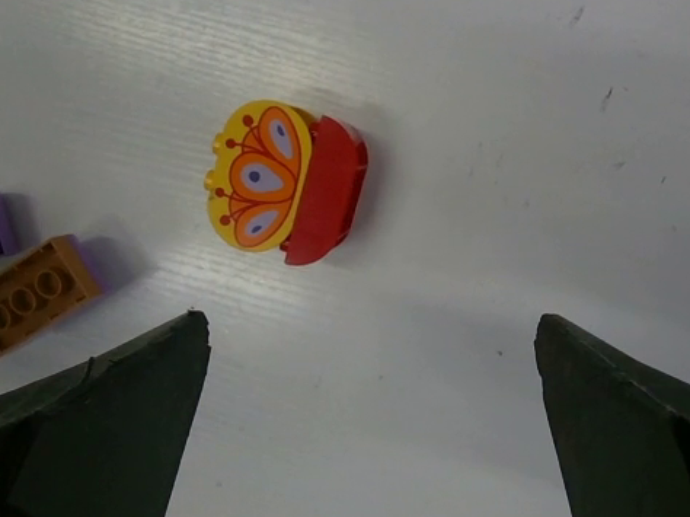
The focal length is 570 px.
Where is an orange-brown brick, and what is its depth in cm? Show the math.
Pixel: (50, 283)
Edges: (10, 268), (46, 326)
Span in pixels = √((46 − 10)² + (326 − 268)²) = 68 px
Real span ≈ 3.1 cm
Depth = focal length × real span ÷ span in pixels = 570 × 3.1 ÷ 68 = 26.0 cm
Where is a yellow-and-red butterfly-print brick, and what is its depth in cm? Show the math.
Pixel: (283, 185)
Edges: (262, 249), (304, 111)
Span in pixels = √((304 − 262)² + (249 − 111)²) = 144 px
Real span ≈ 6.0 cm
Depth = focal length × real span ÷ span in pixels = 570 × 6.0 ÷ 144 = 23.8 cm
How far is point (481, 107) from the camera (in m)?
0.252
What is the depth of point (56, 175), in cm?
27.9
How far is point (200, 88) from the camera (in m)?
0.264
